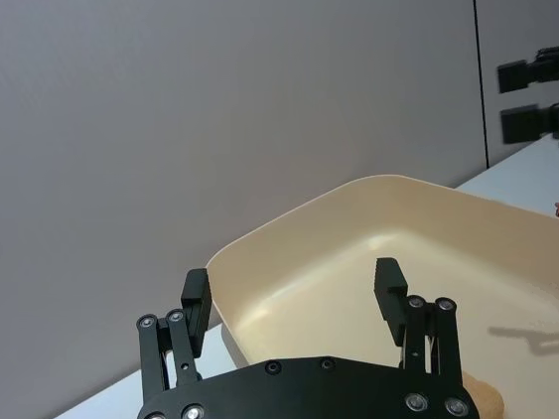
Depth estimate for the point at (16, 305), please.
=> 32.3 centimeters
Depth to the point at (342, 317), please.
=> 37.0 centimeters
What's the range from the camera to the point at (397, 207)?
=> 44.0 centimeters
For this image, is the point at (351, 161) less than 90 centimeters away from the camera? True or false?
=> True
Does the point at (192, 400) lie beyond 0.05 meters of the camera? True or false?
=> True
